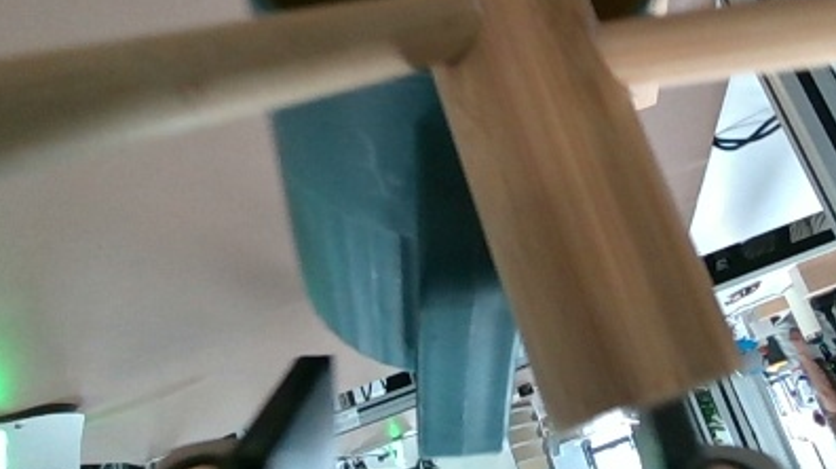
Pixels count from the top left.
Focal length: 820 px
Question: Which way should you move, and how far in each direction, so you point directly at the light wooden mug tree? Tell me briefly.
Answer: Slide 18mm to the right and 51mm up.

